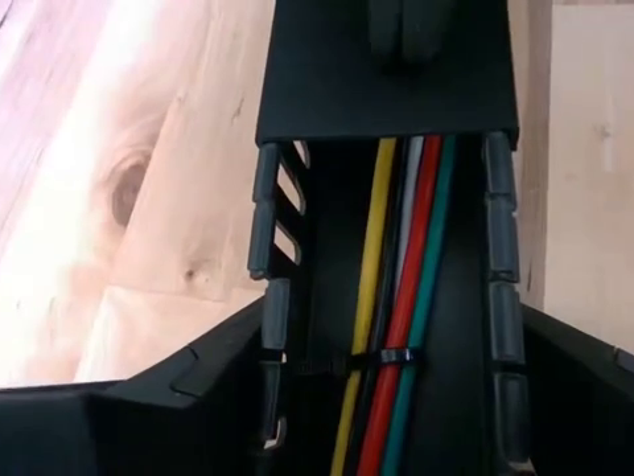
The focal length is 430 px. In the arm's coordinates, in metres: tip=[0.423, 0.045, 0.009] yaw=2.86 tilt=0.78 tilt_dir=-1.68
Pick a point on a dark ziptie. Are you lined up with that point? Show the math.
Dark ziptie: pixel (377, 357)
Where the gripper would land if it went straight down: (392, 316)
Offset right in the image ≈ -0.003 m
Offset up in the image ≈ -0.011 m
Image right, in the arm's axes = (cos(yaw), sin(yaw)) = (cos(2.86), sin(2.86)) = (-0.961, 0.278)
Image up, in the arm's axes = (-sin(yaw), cos(yaw)) = (-0.278, -0.961)
Move = offset right × image right + offset up × image up = -0.003 × (-0.961, 0.278) + (-0.011) × (-0.278, -0.961) = (0.006, 0.010) m
New position = tip + move = (0.423, 0.045) + (0.006, 0.010) = (0.429, 0.055) m
Distance to move = √(0.006² + 0.010²) = 0.012 m
Lined up (within 0.02 m)? 0.012 < 0.02, so yes
